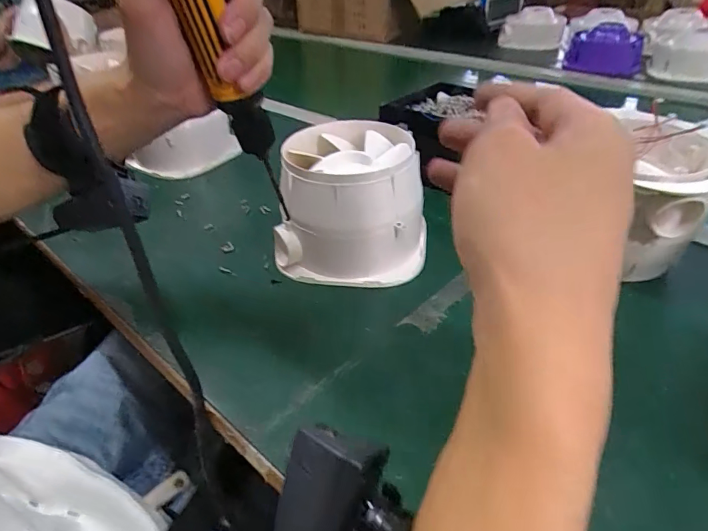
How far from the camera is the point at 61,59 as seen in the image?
0.655 feet

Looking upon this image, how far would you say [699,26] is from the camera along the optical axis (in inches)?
31.22

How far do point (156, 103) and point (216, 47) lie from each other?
0.056 m

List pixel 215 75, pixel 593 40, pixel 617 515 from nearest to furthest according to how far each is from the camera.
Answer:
1. pixel 617 515
2. pixel 215 75
3. pixel 593 40

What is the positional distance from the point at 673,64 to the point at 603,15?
212 mm

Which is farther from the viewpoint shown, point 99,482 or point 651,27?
point 651,27

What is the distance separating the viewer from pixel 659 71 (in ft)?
2.446

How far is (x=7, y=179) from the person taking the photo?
0.349m

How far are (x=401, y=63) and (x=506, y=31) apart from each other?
0.263 meters

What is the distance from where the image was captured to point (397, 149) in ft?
1.264

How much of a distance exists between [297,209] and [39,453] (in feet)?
1.042

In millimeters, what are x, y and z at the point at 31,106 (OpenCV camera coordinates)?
(-221, -109, 307)

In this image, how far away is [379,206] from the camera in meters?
0.346

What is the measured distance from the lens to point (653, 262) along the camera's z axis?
0.353 meters

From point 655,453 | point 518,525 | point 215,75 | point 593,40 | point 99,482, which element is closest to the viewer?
point 518,525

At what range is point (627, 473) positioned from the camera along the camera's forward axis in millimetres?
238

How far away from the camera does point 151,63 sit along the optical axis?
0.268m

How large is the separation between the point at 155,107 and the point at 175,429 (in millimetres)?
324

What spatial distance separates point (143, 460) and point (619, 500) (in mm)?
419

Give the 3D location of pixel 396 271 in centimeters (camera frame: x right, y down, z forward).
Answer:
(3.6, 0.5, 37.7)

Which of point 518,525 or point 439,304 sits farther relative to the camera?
point 439,304

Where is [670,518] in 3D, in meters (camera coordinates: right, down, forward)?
(0.159, 0.127, 0.224)

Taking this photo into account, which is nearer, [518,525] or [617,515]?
[518,525]
